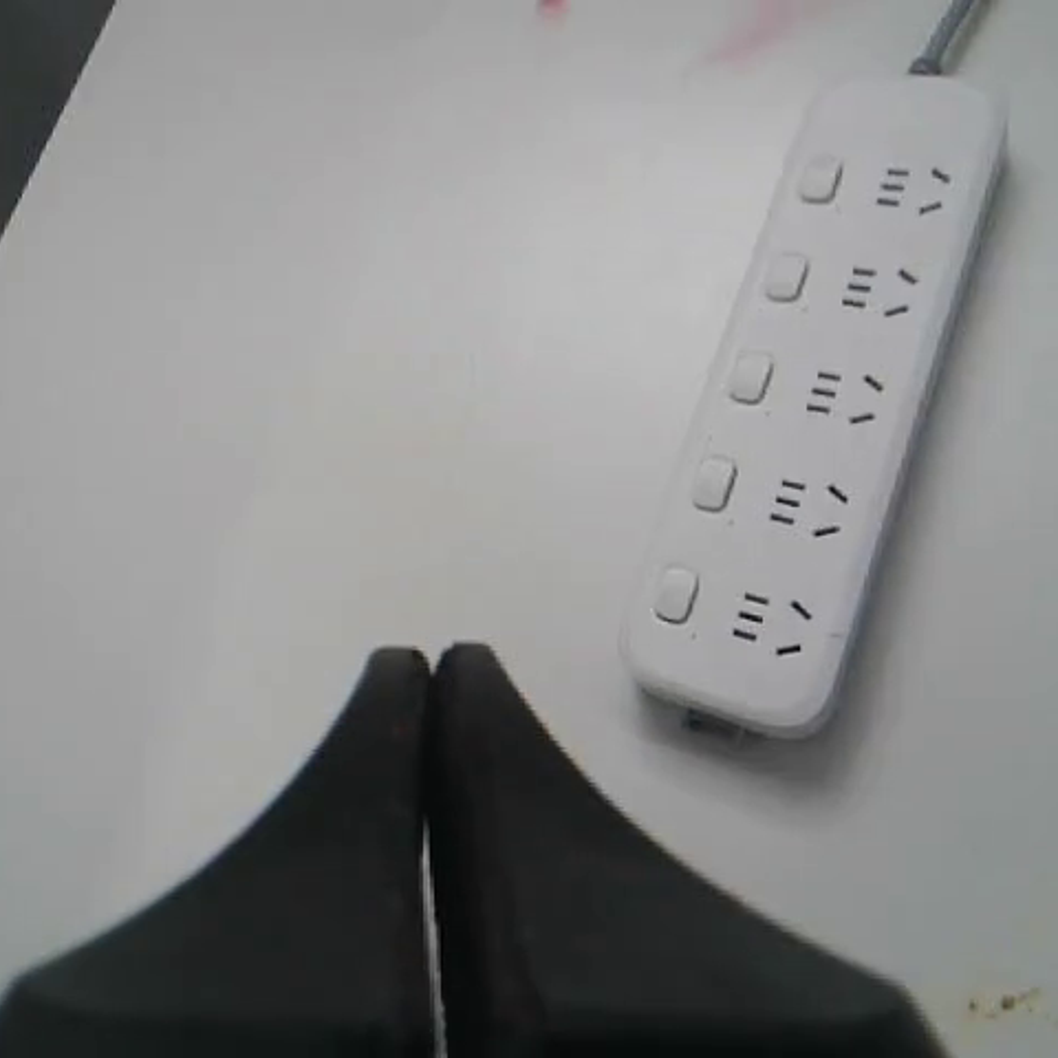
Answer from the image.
If only the left half of the picture were blacked out, would the switch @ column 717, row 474 be mostly blacked out too?
no

If the switch were slid straight up to the top edge of the photo, would it still be in the right half?
yes

